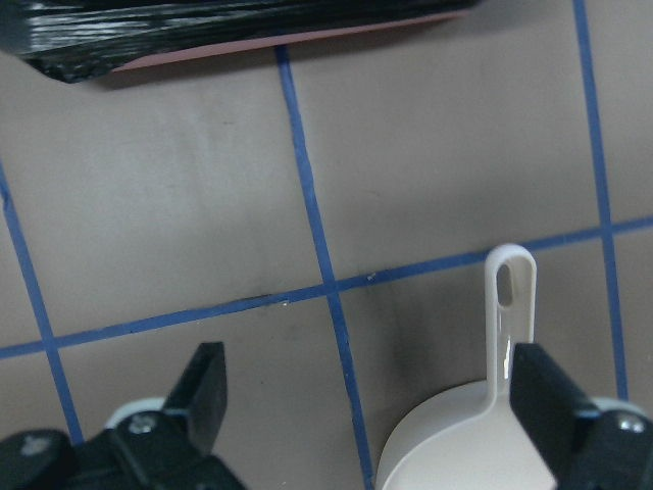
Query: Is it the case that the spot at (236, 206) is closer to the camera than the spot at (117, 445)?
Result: nope
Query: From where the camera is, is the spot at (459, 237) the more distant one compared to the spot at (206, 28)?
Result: yep
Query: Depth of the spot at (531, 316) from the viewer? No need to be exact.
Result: about 0.40 metres
